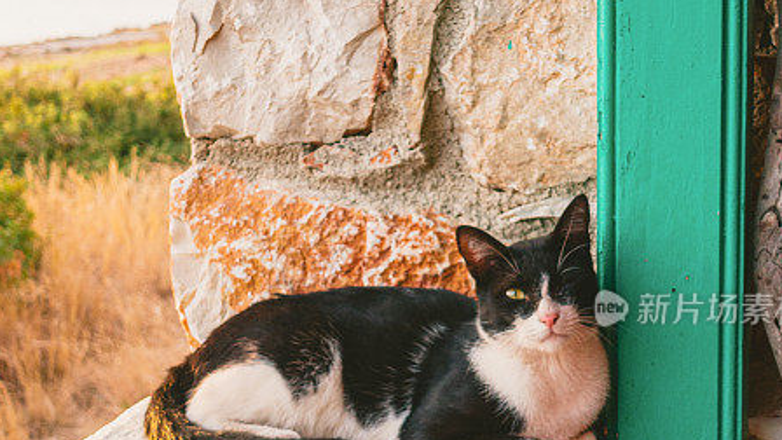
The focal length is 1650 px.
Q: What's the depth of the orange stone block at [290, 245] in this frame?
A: It's roughly 1.60m from the lens.
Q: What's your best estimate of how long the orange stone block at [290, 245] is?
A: Probably 0.28m.
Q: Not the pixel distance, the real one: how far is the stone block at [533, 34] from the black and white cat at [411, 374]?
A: Roughly 0.34m in a straight line.
